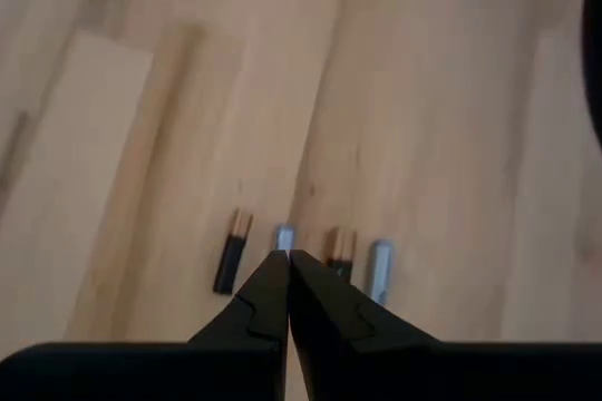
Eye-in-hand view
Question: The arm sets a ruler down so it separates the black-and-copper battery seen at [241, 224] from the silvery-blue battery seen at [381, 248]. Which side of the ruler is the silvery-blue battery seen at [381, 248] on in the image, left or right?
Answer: right

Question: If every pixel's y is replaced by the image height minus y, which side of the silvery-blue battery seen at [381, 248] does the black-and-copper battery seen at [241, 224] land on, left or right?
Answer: left

